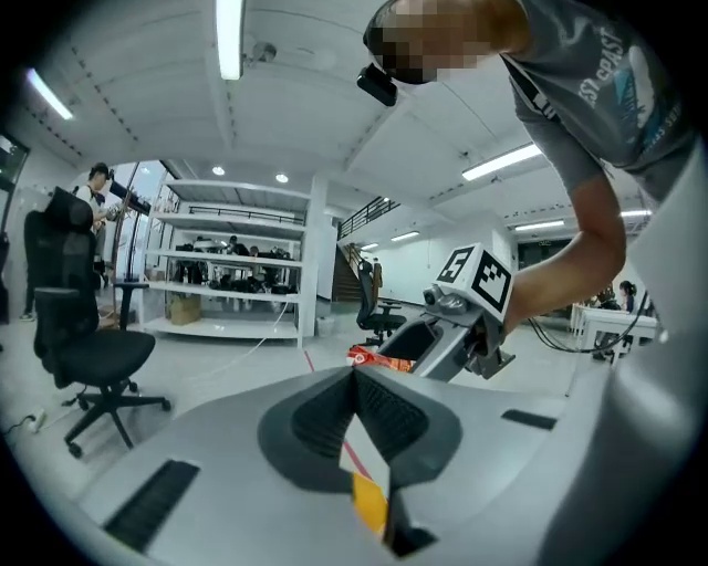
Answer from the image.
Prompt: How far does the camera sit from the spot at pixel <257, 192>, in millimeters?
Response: 1833 millimeters.

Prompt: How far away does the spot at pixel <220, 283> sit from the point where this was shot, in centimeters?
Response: 169.0 centimeters.

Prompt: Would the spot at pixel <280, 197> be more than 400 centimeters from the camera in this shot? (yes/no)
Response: No.

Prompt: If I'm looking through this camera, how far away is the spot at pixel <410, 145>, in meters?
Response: 2.090 meters.

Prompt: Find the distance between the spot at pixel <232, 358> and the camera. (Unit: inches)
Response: 53.5 inches.

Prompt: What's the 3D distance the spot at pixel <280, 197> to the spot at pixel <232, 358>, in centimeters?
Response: 202.0 centimeters.

